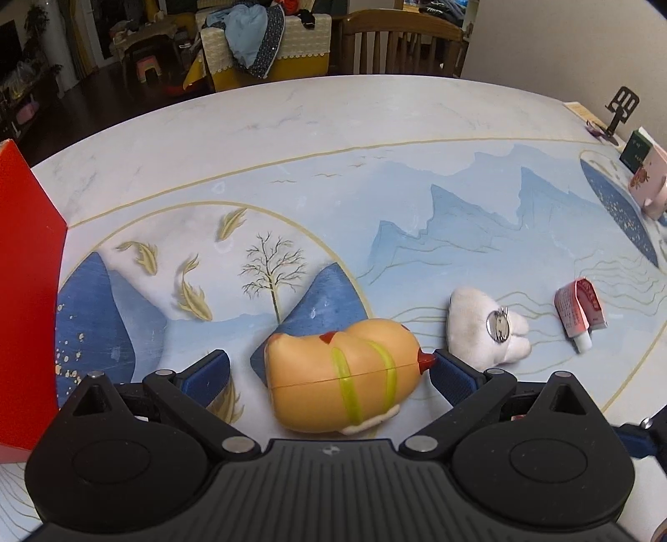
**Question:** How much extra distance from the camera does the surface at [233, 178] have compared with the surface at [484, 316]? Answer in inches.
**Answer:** The surface at [233, 178] is farther by 3.5 inches.

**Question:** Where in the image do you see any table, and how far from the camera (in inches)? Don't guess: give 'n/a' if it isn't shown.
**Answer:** [375, 137], 11.2 inches

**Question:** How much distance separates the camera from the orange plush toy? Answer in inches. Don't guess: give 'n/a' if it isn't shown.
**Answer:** 4.5 inches from the camera.

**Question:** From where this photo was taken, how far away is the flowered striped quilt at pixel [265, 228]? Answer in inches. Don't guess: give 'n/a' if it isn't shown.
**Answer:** n/a

